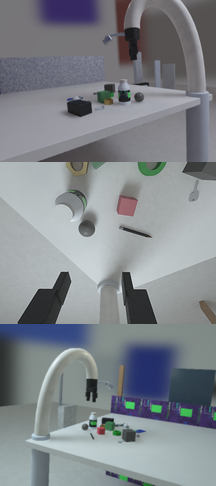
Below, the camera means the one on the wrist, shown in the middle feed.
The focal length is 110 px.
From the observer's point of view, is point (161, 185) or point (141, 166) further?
point (161, 185)

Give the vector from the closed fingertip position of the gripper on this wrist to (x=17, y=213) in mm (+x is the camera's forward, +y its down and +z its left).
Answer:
(783, -298, 767)

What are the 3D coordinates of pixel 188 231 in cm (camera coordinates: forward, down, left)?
(31.2, -3.3, -23.8)

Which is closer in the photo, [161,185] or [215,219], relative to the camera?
[161,185]

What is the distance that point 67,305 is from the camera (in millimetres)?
1752

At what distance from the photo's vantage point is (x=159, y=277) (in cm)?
42.0

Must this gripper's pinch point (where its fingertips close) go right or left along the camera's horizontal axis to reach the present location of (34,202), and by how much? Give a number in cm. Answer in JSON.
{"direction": "left", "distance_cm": 16.2}

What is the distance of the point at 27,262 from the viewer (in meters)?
1.213

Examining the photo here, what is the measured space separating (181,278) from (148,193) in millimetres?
1632

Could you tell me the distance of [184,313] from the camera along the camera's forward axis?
203.9cm

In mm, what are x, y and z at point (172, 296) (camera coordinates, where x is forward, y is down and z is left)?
(1702, 858, -1038)

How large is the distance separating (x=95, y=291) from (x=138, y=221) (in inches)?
59.44

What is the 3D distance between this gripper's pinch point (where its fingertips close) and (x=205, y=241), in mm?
383

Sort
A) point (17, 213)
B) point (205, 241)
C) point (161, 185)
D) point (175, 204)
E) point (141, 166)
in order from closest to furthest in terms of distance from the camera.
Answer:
point (141, 166), point (161, 185), point (175, 204), point (205, 241), point (17, 213)

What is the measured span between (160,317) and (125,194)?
2655mm

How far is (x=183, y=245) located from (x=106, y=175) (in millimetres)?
310

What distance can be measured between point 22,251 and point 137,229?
130.5 cm

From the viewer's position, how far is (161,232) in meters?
0.310

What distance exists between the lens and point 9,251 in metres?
1.124

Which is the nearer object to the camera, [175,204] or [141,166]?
[141,166]

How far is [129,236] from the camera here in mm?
314

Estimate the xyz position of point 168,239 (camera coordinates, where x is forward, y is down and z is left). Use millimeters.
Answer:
(324, -12, -186)

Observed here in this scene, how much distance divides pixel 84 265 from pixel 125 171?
0.297m

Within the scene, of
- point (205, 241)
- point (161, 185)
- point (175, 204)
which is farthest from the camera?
point (205, 241)

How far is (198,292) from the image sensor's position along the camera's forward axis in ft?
5.494

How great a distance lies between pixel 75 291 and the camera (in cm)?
154.7
